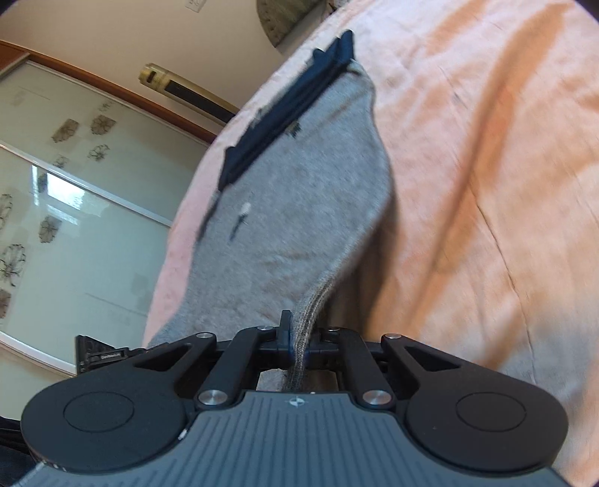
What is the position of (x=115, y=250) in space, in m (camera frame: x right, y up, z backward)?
(-0.751, 0.004, -0.979)

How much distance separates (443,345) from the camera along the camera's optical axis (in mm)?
120

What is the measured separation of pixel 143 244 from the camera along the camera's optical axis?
108.3 cm

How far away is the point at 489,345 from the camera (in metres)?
0.101

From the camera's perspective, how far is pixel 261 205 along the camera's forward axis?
356 mm

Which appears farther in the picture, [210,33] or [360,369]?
[210,33]

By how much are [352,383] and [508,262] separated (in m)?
0.101

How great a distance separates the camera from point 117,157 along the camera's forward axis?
3.862 feet

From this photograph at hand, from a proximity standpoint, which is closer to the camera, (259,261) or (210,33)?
(259,261)

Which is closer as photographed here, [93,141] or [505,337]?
[505,337]

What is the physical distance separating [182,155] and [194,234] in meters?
1.135

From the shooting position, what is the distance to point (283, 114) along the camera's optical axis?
41.5cm

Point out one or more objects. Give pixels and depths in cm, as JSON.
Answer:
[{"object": "navy garment", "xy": [288, 112], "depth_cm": 40.4}, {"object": "sweater", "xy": [296, 210], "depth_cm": 27.4}, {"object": "pink bedspread", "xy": [487, 150], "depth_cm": 12.7}]

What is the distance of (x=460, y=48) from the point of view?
0.157m

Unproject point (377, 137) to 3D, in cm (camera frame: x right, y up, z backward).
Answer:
(6.6, 9.4, -21.1)

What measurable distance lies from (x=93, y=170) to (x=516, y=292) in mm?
1507

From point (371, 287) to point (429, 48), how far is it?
23.0 centimetres

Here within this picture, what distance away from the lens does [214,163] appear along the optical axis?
2.596ft
